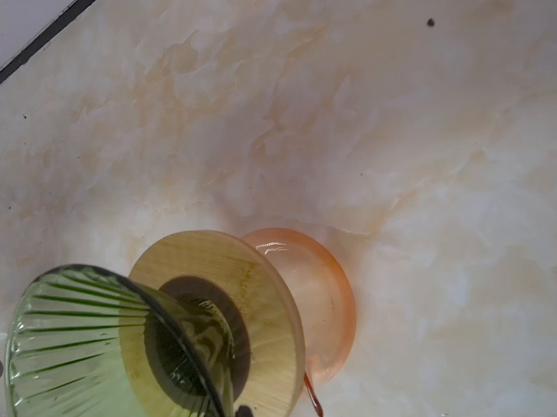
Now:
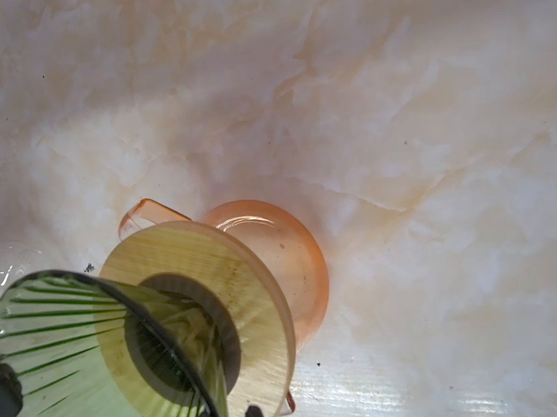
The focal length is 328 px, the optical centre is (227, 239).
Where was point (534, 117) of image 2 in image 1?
[467, 139]
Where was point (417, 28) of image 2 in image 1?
[357, 84]
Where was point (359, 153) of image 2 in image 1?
[324, 188]
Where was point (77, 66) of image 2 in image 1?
[103, 146]
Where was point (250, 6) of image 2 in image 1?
[228, 86]
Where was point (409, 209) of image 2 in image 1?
[374, 232]
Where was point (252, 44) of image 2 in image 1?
[231, 113]
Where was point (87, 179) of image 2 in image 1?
[107, 235]
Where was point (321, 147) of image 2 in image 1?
[292, 186]
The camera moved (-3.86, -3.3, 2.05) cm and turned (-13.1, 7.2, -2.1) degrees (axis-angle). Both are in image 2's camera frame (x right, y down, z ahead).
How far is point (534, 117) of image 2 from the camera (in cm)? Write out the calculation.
Match in image 1: (467, 139)
Lens distortion: small, but non-square pixels can throw off triangulation
Estimated depth ~ 16.1 cm
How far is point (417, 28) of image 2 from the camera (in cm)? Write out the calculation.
Match in image 1: (357, 84)
Lens distortion: small, but non-square pixels can throw off triangulation
Estimated depth ~ 17.2 cm
